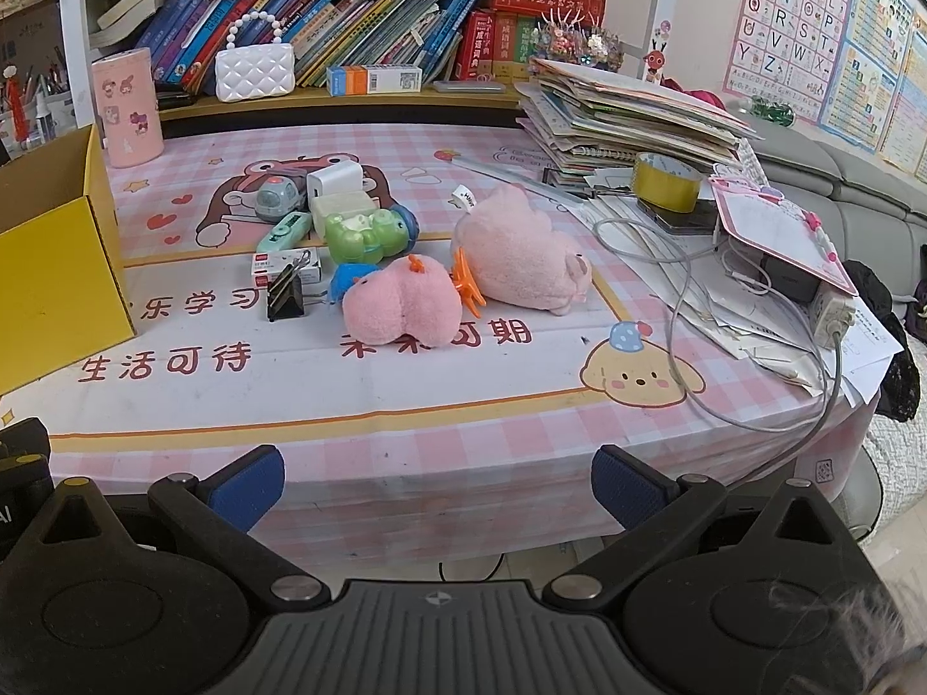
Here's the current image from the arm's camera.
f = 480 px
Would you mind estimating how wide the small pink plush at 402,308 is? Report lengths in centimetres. 5.4 cm
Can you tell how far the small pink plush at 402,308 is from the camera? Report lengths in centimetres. 30.8 cm
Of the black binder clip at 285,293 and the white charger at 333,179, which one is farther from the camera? the white charger
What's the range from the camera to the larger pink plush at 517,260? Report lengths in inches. 13.0 in
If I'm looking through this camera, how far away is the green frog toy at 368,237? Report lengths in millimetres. 369 mm
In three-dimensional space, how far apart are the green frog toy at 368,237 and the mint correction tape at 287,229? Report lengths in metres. 0.084 m
